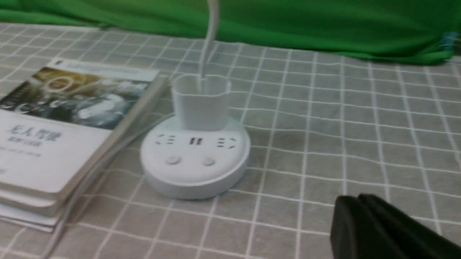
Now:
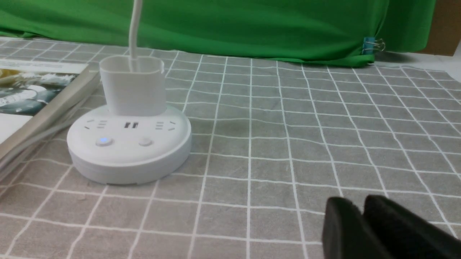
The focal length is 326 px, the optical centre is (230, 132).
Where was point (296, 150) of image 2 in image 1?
[351, 169]
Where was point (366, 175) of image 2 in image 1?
[420, 202]
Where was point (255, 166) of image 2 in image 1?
[308, 185]
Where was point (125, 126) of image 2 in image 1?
[191, 142]
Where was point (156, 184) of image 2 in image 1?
[215, 200]
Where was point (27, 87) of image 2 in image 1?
[106, 96]
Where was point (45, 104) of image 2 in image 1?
[122, 117]
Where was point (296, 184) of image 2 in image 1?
hidden
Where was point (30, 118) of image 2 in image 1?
[109, 132]
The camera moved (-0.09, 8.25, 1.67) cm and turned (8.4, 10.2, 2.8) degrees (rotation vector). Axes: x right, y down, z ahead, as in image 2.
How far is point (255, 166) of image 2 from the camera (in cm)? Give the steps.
Same point in image 1: (308, 185)
Lens distortion: small
Without the rotation = (308, 185) rotated by (-8.4, -10.2, -2.8) degrees = (254, 231)
Parallax in y = 231 - 166 = 65 px
Pixels from centre = 231 - 132 = 99 px
Depth = (focal length * move down - pixels from centre * move ahead) / parallax = (326 * 8.25 - 99 * 1.67) / 65 = (2689.5 - 165.33) / 65 = 2524.17 / 65 = 38.8 cm
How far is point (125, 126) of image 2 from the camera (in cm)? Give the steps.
Same point in image 1: (191, 142)
Lens distortion: small
Without the rotation = (191, 142) rotated by (-8.4, -10.2, -2.8) degrees = (131, 195)
Parallax in y = 195 - 126 = 69 px
Pixels from centre = 195 - 132 = 63 px
Depth = (focal length * move down - pixels from centre * move ahead) / parallax = (326 * 8.25 - 63 * 1.67) / 69 = (2689.5 - 105.21) / 69 = 2584.29 / 69 = 37.5 cm
